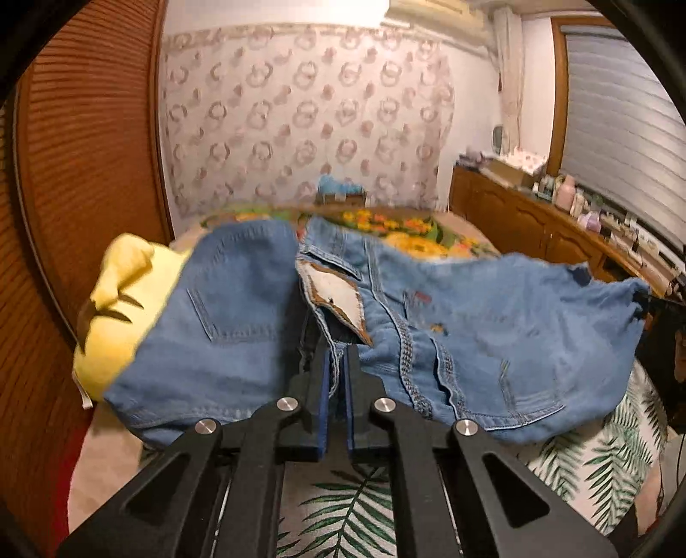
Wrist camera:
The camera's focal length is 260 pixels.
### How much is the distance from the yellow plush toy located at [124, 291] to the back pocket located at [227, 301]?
32.4 cm

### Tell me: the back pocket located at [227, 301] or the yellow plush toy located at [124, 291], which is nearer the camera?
the back pocket

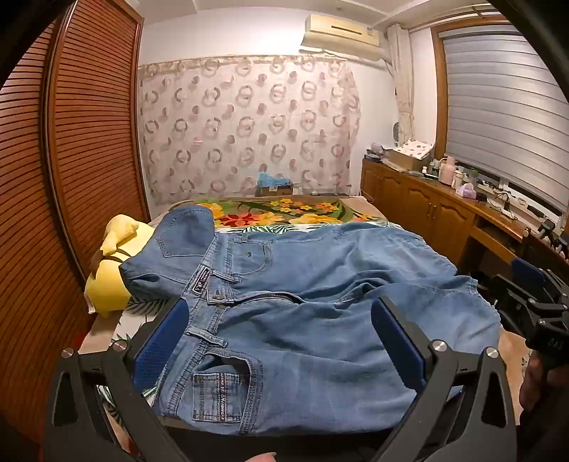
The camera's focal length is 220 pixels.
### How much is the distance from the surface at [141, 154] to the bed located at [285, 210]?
156.5 cm

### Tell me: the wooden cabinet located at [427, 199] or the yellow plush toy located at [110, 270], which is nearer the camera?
the yellow plush toy

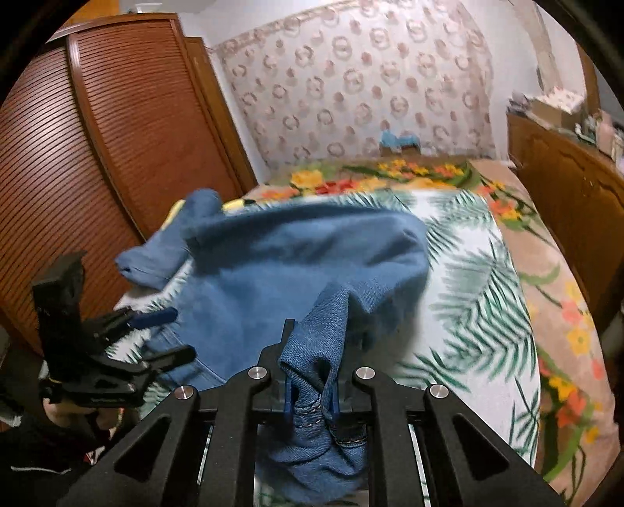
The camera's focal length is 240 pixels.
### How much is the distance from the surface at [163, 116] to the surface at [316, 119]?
129.4 cm

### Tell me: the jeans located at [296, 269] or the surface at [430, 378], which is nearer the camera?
the surface at [430, 378]

